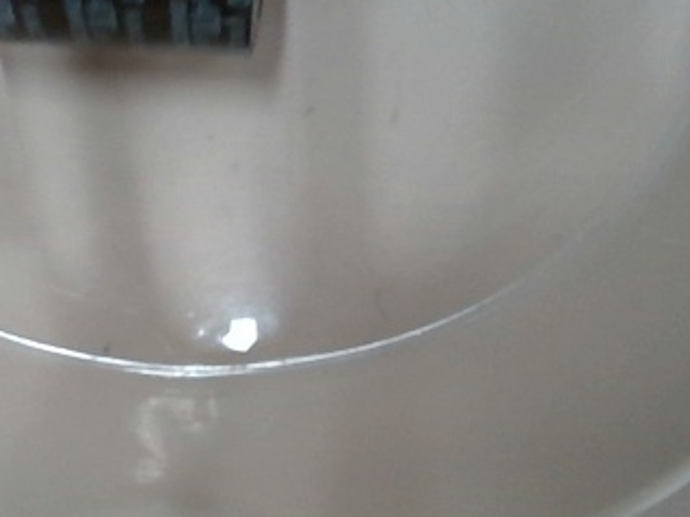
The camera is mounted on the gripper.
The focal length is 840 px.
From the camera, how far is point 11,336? 0.160 meters
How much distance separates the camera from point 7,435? 0.141 meters
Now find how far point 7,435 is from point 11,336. 0.025 meters
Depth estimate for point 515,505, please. 0.125 meters
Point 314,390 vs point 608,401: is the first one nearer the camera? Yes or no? no
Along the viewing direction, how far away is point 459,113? 0.159 meters
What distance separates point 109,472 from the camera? 0.142 meters
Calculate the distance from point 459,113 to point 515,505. 0.071 meters
